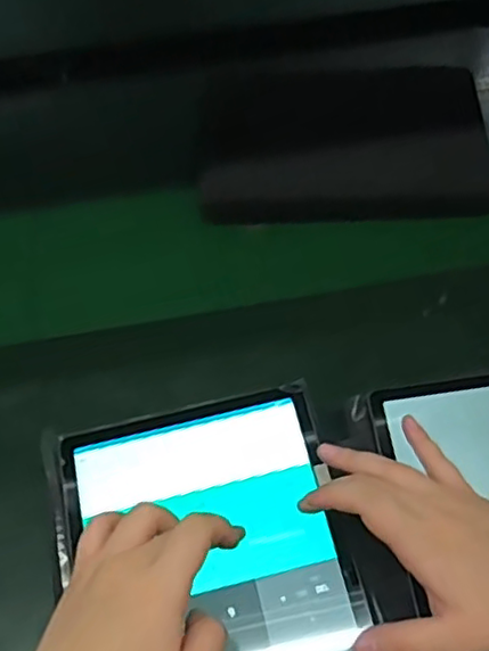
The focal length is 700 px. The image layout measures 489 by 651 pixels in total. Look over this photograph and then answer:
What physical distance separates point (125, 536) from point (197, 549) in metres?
0.045

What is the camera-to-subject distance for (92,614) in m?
0.336

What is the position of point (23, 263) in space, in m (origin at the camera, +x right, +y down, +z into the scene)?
(-0.182, -0.049, 0.595)

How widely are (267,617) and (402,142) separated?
1.222 feet

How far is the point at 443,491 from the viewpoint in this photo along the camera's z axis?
0.386 meters

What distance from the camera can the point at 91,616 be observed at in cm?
33.6

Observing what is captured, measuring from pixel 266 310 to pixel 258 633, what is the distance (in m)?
0.239

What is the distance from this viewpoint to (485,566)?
341 millimetres

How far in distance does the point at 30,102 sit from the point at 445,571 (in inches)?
23.94

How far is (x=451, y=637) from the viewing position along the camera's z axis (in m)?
0.335

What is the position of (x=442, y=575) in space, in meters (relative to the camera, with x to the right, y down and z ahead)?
(0.099, 0.126, 0.343)

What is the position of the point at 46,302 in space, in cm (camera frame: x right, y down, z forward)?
(-16.5, -1.7, 59.8)

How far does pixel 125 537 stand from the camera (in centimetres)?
37.2

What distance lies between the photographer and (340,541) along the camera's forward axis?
42.7 cm

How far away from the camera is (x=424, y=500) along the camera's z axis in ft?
1.207

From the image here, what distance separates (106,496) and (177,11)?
0.547 meters

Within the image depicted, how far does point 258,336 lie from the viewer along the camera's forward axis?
534 mm
